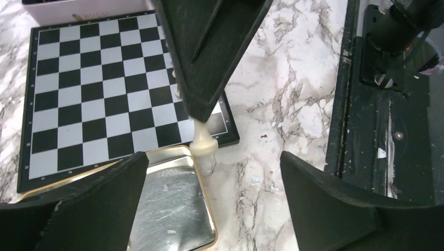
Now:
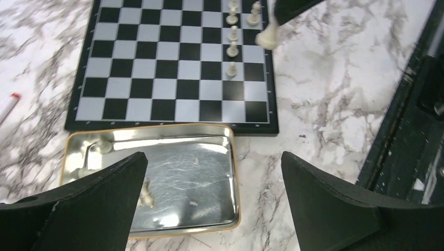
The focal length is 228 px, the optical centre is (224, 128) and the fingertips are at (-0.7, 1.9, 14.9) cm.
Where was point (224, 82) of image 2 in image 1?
[175, 104]
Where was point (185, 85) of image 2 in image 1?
[137, 116]
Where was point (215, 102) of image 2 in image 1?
[171, 125]
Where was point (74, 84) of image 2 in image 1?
[21, 143]
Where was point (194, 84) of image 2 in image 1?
[147, 113]
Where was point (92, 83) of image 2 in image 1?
[41, 137]
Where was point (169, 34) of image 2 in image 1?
[113, 71]
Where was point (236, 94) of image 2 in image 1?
[190, 113]
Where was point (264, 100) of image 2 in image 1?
[218, 111]
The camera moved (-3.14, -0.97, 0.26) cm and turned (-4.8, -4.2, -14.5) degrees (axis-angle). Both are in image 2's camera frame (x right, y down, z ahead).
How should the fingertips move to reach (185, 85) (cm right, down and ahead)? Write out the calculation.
In image 1: (137, 116)
Lens distortion: small
With the camera's turn undone = (137, 116) rotated by (4.8, 4.2, 14.5) degrees = (163, 78)
Disparity in x = 163 − 185 = -22 px
Pixels from centre = 163 − 224 = -61 px
Depth = (focal length × move right − pixels from centre × move ahead) ÷ disparity = (228 × (-3.14) − (-61) × 0.26) ÷ (-22) = (-715.92 − (-15.86)) ÷ (-22) = -700.06 ÷ (-22) = 31.8 cm
Right of the camera = (x − centre x) × depth ÷ focal length = (185 − 224) × 31.8 ÷ 228 = -5.4 cm
Down from the camera = (y − centre y) × depth ÷ focal length = (85 − 128) × 31.8 ÷ 228 = -6.0 cm
Offset = (right, down, depth) − fingertips = (-5.4, -6.0, 31.8) − (-0.7, 1.9, 14.9) = (-4.7, -7.9, 16.9) cm
Is that point where the fingertips would close? no
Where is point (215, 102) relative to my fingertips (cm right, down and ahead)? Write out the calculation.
In image 1: (171, 125)
Lens distortion: small
With the camera's turn undone = (171, 125) rotated by (4.8, 4.2, 14.5) degrees = (193, 95)
Disparity in x = 193 − 215 = -22 px
Pixels from centre = 193 − 224 = -31 px
Depth = (focal length × move right − pixels from centre × move ahead) ÷ disparity = (228 × (-3.14) − (-31) × 0.26) ÷ (-22) = (-715.92 − (-8.06)) ÷ (-22) = -707.86 ÷ (-22) = 32.2 cm
Right of the camera ≈ -1.1 cm
Down from the camera ≈ -3.6 cm
Offset = (right, down, depth) − fingertips = (-1.1, -3.6, 32.2) − (-0.7, 1.9, 14.9) = (-0.4, -5.5, 17.3) cm
Is that point where the fingertips would close? no
